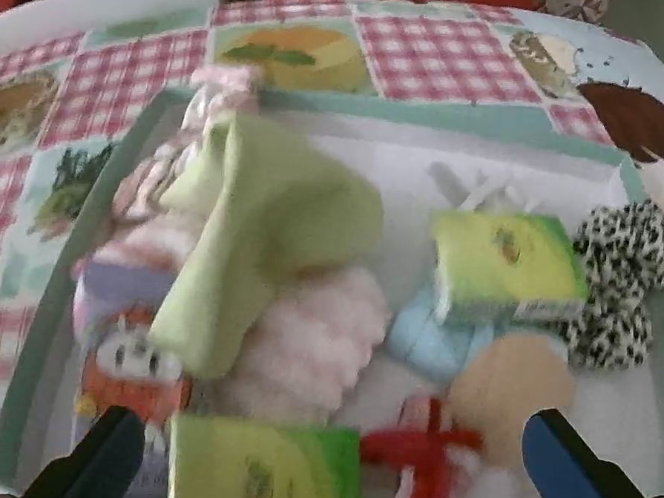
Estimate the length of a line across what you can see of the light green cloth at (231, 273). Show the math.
Real size ~ 8.3 cm
Edge pixels: (174, 354), (318, 151)
Size in pixels = sqrt((318 - 174)**2 + (354 - 151)**2) = 249 px
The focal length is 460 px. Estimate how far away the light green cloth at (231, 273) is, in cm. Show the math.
Distance = focal length * real size / size in pixels = 460 * 8.3 / 249 = 15.3 cm
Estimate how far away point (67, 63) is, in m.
0.312
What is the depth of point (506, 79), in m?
0.304
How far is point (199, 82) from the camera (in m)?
0.226
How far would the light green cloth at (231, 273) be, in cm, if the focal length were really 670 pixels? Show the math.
Distance = focal length * real size / size in pixels = 670 * 8.3 / 249 = 22.3 cm
